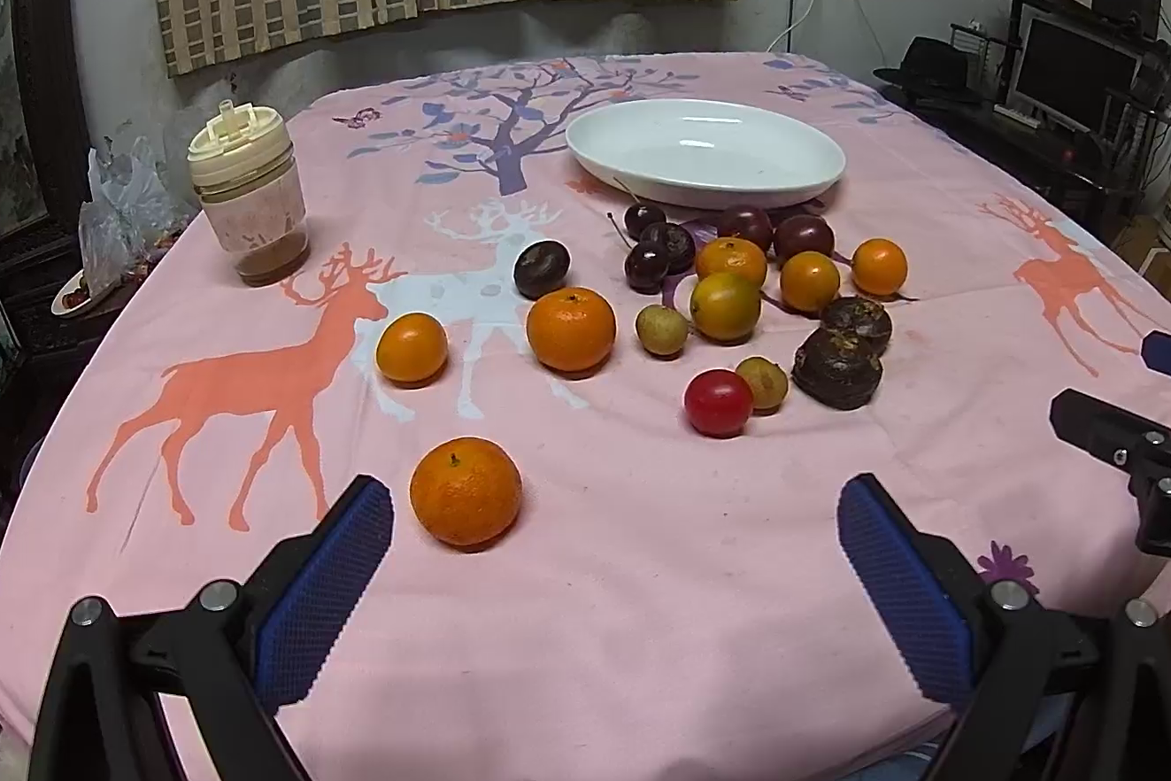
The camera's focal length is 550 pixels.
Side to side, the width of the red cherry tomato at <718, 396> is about 31 mm.
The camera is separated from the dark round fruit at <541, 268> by 322 mm.
